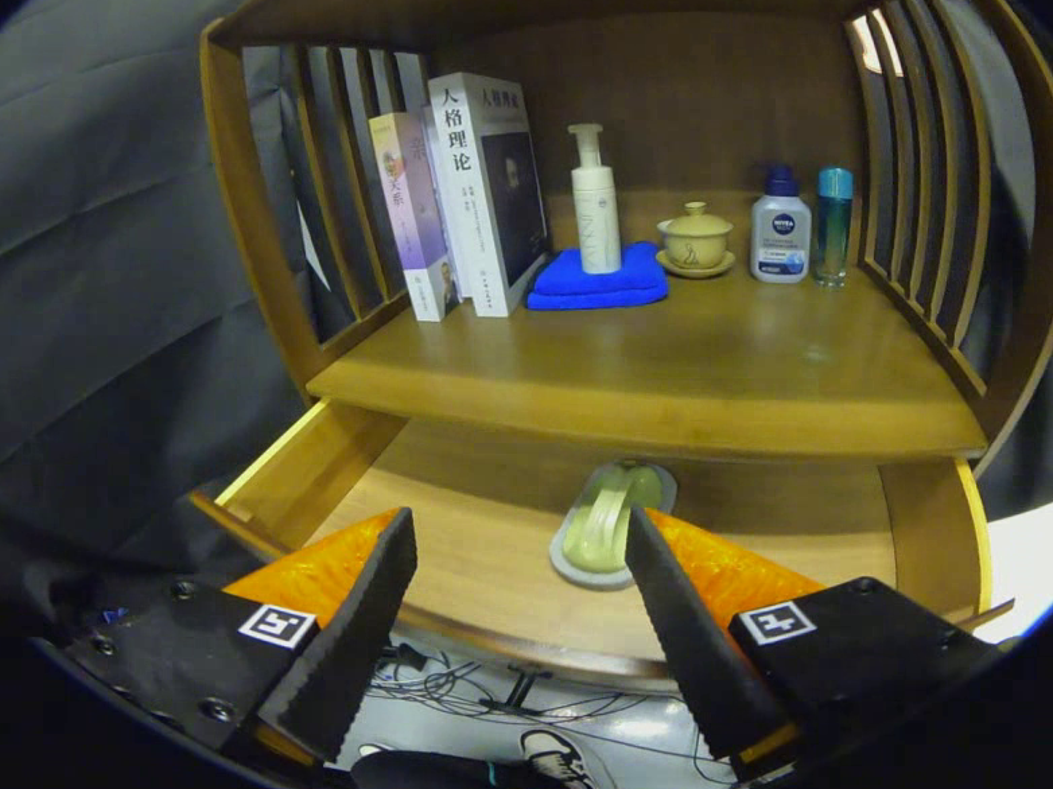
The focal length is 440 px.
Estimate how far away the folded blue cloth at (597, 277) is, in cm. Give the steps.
True span ≈ 12.6 cm
Edge pixels: (532, 285), (662, 271)
Span in the image = sqrt((662 - 532)^2 + (285 - 271)^2) = 131 px
Depth = focal length * true span / span in the image = 440 * 12.6 / 131 = 42.3 cm
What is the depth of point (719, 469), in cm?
33.0
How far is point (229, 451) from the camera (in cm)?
75.8
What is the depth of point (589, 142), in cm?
39.2
